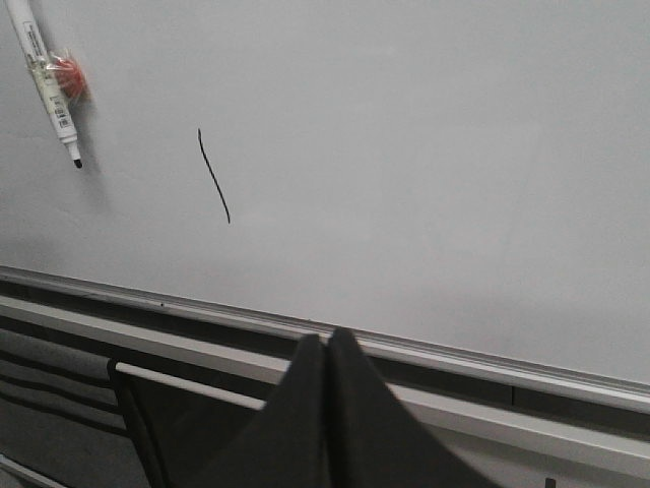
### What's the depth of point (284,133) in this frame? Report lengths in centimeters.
Maybe 32.9 centimeters.

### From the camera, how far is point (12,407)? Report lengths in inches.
Point (12,407) sits about 28.0 inches away.

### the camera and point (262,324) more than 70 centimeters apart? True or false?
False

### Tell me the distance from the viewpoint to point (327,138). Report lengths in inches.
12.5 inches.

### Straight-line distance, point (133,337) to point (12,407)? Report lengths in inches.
I'd say 14.1 inches.

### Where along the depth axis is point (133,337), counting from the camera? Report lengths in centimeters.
I'd estimate 50.3 centimeters.

